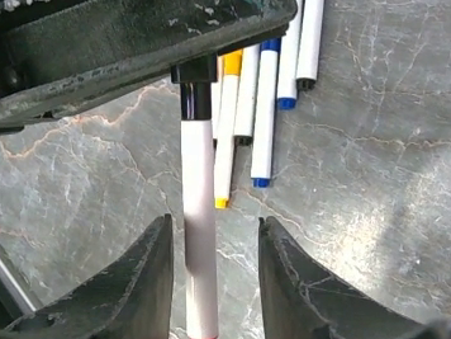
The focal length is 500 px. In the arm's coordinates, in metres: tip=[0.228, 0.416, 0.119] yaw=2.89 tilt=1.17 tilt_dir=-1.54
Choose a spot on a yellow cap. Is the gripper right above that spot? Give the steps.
Yellow cap: at (231, 66)
Going straight down, the gripper lands at: (215, 232)
Offset right in the picture ≈ -0.049 m, after correcting for the viewing angle (in raw pixels, the point is right of the landing spot)
Offset up in the picture ≈ 0.098 m
Picture right, in the arm's axes = (cos(yaw), sin(yaw)) = (cos(2.89), sin(2.89)) = (-0.969, 0.249)
Picture up, in the arm's axes = (-sin(yaw), cos(yaw)) = (-0.249, -0.969)
Move = offset right × picture right + offset up × picture up = -0.049 × (-0.969, 0.249) + 0.098 × (-0.249, -0.969) = (0.023, -0.107) m
New position = tip + move = (0.228, 0.416) + (0.023, -0.107) = (0.251, 0.309) m
Distance to move = √(0.023² + (-0.107)²) = 0.109 m
Lined up (within 0.02 m)? 0.109 ≥ 0.02, so no
